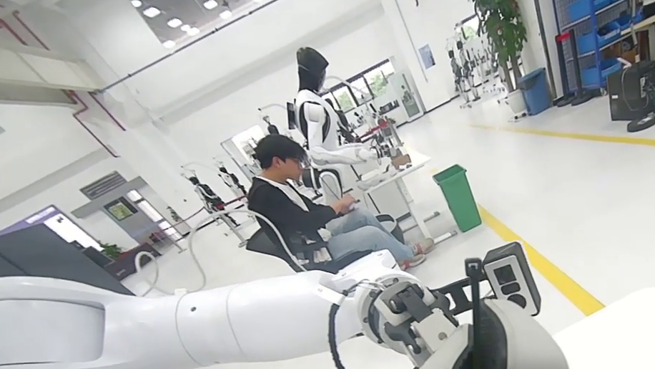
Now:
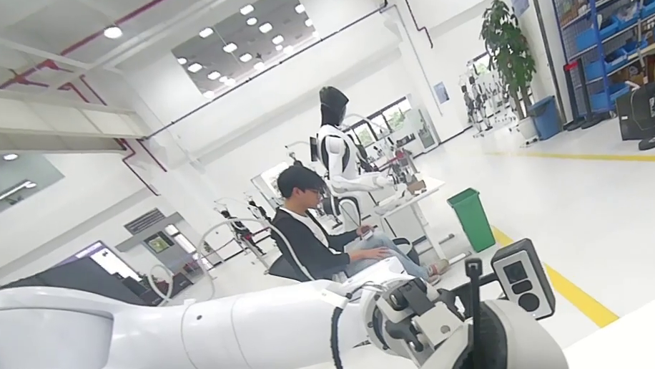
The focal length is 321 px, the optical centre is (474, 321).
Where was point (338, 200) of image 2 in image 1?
[318, 172]
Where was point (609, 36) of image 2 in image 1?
[603, 7]
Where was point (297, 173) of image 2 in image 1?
[277, 142]
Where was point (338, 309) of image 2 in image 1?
[335, 305]
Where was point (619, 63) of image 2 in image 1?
[612, 37]
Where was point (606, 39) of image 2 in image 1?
[600, 10]
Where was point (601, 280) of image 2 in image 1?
[584, 264]
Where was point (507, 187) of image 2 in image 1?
[494, 164]
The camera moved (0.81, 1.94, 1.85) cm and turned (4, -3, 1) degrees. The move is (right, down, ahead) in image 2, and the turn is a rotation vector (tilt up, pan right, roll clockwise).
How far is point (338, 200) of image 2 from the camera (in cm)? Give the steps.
In image 1: (318, 172)
Lens distortion: small
Without the rotation = (318, 172) rotated by (-4, 3, -1) degrees = (340, 204)
Shift in y = 204 − 200 = 4 px, too small to triangulate
Estimated depth ≈ 251.6 cm
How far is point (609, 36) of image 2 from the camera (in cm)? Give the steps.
In image 1: (603, 7)
Lens distortion: small
Without the rotation = (603, 7) rotated by (-4, 3, -1) degrees = (609, 40)
Shift in y = 40 − 36 = 4 px, too small to triangulate
Estimated depth ≈ 372.0 cm
